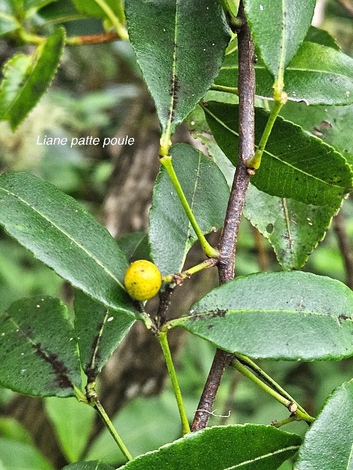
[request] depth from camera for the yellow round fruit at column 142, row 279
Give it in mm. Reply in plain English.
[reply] The depth of the yellow round fruit at column 142, row 279 is 161mm.
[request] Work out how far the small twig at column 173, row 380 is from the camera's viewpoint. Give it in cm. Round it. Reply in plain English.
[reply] Looking through the camera, the small twig at column 173, row 380 is about 17cm away.
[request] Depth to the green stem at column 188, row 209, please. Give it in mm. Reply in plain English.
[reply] The green stem at column 188, row 209 lies at roughly 164mm from the camera.
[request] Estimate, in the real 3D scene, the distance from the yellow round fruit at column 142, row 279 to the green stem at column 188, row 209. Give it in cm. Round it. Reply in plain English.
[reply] The distance separating the yellow round fruit at column 142, row 279 and the green stem at column 188, row 209 is roughly 2cm.
